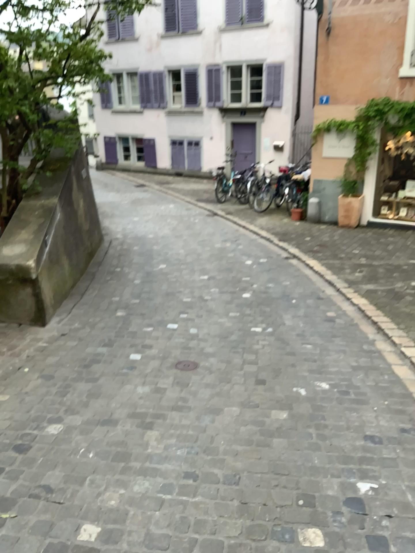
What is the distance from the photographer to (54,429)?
101 inches

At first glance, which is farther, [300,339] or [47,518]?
[300,339]

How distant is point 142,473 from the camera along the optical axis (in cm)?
224

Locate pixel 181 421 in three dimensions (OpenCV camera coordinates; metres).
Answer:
(-0.14, 0.87, 2.68)

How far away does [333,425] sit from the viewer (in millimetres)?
2639

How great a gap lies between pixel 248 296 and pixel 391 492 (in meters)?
2.80

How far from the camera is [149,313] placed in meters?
4.34

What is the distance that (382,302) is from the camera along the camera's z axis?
4.61 meters

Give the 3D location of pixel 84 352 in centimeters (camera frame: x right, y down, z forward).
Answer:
(-94, 63, 356)

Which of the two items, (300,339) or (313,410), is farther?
(300,339)

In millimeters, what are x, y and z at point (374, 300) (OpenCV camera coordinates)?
(1689, 301, 4672)

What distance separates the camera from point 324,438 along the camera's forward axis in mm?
2518

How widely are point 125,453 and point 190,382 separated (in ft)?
2.73

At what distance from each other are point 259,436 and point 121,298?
8.08 ft

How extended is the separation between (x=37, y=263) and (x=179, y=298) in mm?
1424

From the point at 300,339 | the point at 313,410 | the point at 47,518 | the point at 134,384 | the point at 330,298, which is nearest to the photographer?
the point at 47,518

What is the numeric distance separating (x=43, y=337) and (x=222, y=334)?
4.92 ft

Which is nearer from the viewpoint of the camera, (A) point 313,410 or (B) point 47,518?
(B) point 47,518

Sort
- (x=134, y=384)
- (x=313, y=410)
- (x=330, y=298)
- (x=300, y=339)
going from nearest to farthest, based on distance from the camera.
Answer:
(x=313, y=410), (x=134, y=384), (x=300, y=339), (x=330, y=298)

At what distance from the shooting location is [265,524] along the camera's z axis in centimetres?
194

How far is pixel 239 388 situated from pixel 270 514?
1.11 meters

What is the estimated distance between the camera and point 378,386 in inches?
122

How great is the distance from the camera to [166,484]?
216cm
